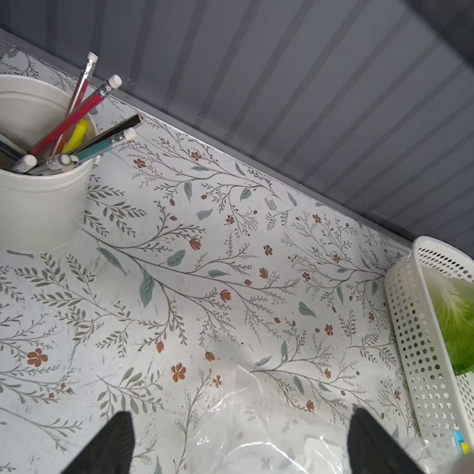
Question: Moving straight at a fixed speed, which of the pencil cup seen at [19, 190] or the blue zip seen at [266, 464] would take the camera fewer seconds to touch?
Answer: the pencil cup

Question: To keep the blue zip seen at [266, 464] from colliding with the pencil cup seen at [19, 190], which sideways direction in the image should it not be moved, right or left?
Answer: left

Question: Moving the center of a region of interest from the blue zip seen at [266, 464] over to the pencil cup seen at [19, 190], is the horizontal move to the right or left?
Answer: left

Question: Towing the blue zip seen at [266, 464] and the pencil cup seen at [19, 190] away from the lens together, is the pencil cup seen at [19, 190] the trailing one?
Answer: yes

